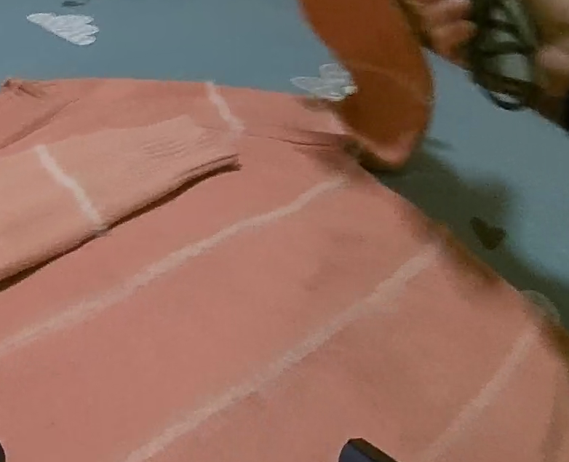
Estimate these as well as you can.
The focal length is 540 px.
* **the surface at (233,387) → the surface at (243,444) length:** 3.1 centimeters.
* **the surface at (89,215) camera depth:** 30.9 centimeters.
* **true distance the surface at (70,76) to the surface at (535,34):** 41.4 centimeters.
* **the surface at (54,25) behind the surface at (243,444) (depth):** 37.6 centimeters.
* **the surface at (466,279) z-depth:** 36.6 centimeters.
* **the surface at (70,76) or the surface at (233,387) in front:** The surface at (233,387).
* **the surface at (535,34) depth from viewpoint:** 26.0 centimeters.
